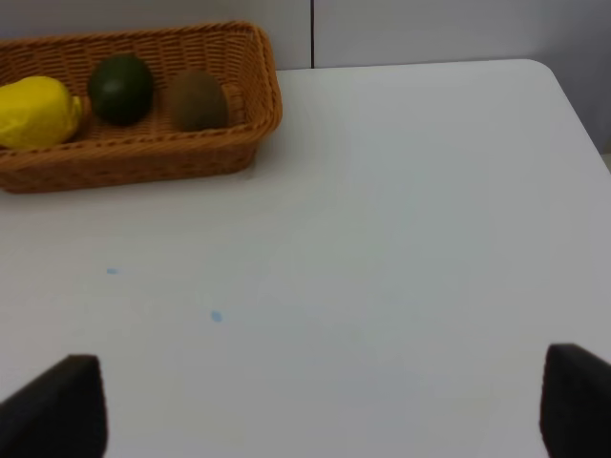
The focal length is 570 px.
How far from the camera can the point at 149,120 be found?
0.595 m

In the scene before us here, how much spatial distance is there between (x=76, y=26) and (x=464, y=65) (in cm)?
43.8

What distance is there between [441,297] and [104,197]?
317mm

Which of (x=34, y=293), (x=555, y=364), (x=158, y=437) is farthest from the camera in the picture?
(x=34, y=293)

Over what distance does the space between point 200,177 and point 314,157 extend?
114 mm

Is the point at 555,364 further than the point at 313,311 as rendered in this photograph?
No

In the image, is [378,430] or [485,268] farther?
[485,268]

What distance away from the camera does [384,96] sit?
647 millimetres

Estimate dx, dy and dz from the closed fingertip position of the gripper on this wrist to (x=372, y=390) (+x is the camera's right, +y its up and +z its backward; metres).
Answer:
(0.042, -0.080, -0.287)

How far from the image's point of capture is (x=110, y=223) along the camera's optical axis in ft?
1.697

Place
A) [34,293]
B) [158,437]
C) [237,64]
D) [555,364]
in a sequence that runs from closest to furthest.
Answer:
[555,364], [158,437], [34,293], [237,64]

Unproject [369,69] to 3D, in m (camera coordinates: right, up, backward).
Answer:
(0.076, 0.194, -0.687)

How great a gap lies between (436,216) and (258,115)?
19.2cm

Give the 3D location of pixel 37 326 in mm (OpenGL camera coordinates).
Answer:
(-205, -72, -444)

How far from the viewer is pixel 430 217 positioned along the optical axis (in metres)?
0.521

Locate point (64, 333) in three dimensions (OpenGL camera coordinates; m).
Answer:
(-0.183, -0.076, -0.440)

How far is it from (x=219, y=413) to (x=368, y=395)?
0.339ft

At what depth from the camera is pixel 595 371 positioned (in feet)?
0.334

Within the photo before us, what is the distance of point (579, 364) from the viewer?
0.344 feet

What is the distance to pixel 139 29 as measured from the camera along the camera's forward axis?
0.627m

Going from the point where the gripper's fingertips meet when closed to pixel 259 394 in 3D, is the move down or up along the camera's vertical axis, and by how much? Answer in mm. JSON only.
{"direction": "down", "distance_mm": 83}

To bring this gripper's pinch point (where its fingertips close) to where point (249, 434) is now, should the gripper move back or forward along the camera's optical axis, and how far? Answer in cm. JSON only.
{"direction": "forward", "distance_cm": 26.6}

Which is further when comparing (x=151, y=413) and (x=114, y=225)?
(x=114, y=225)

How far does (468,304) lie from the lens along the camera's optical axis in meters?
0.455

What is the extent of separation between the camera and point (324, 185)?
1.804ft

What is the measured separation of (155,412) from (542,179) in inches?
15.88

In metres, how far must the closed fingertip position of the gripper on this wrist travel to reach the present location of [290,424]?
0.288
